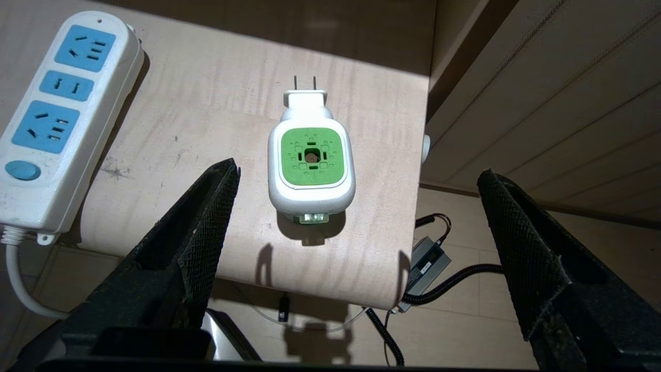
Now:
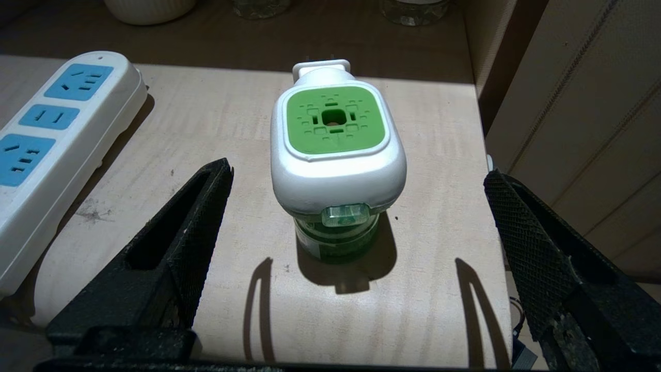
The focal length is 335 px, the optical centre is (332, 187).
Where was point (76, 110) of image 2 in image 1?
[91, 82]
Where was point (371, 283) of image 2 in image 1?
[325, 240]
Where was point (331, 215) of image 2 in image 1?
[306, 218]
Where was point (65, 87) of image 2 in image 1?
[73, 53]
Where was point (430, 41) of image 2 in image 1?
[403, 20]
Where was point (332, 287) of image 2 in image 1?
[300, 241]
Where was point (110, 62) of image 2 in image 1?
[110, 28]
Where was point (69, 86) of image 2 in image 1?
[77, 52]
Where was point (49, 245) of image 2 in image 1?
[85, 194]
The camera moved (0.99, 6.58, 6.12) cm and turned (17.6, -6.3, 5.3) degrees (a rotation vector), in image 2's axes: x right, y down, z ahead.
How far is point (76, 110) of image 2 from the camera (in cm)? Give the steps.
Match in image 1: (91, 82)
Lens distortion: small
With the camera's turn undone = (91, 82) rotated by (-17.6, 6.3, -5.3) degrees = (147, 210)
Disparity in y = 210 - 110 = 100 px
Pixels from centre = 210 - 187 = 23 px
Depth = (focal length × move down - pixels from centre × move ahead) / disparity = (335 × 6.58 - 23 × 6.12) / 100 = (2204.3 - 140.76) / 100 = 2063.54 / 100 = 20.6 cm
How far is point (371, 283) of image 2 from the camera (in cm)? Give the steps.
Match in image 1: (325, 240)
Lens distortion: small
With the camera's turn undone = (325, 240) rotated by (-17.6, 6.3, -5.3) degrees = (374, 354)
Disparity in y = 354 - 283 = 71 px
Pixels from centre = 354 - 187 = 167 px
Depth = (focal length × move down - pixels from centre × move ahead) / disparity = (335 × 6.58 - 167 × 6.12) / 71 = (2204.3 - 1022.04) / 71 = 1182.26 / 71 = 16.7 cm
